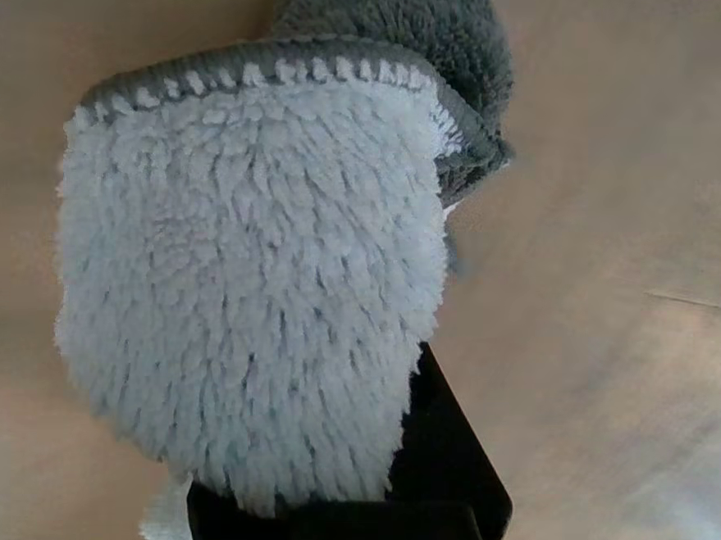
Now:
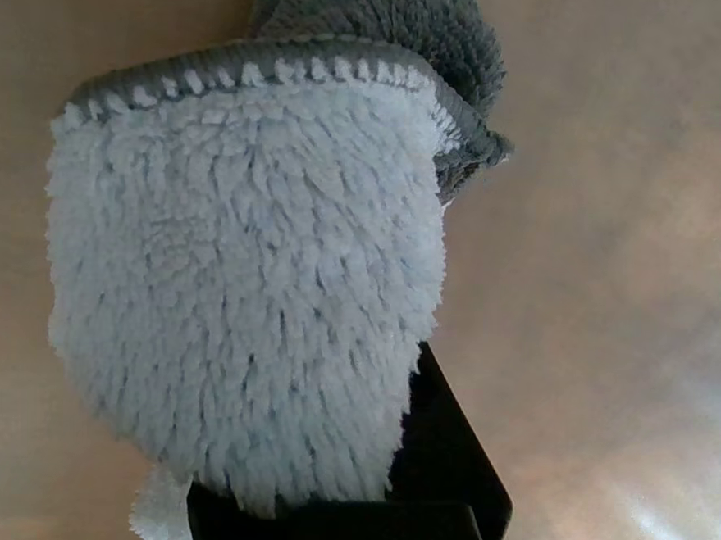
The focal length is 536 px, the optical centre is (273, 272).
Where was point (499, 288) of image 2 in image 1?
[500, 410]
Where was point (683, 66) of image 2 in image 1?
[670, 239]
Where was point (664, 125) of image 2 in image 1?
[652, 284]
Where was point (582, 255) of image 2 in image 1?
[575, 386]
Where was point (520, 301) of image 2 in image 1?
[518, 423]
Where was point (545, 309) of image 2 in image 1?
[538, 431]
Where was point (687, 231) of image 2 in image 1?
[666, 370]
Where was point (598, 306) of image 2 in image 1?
[585, 431]
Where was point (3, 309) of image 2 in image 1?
[66, 405]
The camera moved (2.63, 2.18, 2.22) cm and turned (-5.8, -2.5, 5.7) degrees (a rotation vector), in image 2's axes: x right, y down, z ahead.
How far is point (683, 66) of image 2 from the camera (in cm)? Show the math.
Match in image 1: (670, 239)
Lens distortion: small
With the camera's turn undone = (670, 239) rotated by (5.8, 2.5, -5.7) degrees = (706, 139)
Disparity in y = 139 − 66 = 73 px
Pixels from centre = 139 − 272 = -133 px
Depth = (focal length × move down − pixels from centre × move ahead) / disparity = (536 × 2.18 − (-133) × 2.22) / 73 = (1168.48 − (-295.26)) / 73 = 1463.74 / 73 = 20.1 cm
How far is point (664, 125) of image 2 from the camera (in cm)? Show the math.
Match in image 1: (652, 284)
Lens distortion: small
With the camera's turn undone = (652, 284) rotated by (5.8, 2.5, -5.7) degrees = (687, 189)
Disparity in y = 189 − 125 = 64 px
Pixels from centre = 189 − 272 = -83 px
Depth = (focal length × move down − pixels from centre × move ahead) / disparity = (536 × 2.18 − (-83) × 2.22) / 64 = (1168.48 − (-184.26)) / 64 = 1352.74 / 64 = 21.1 cm
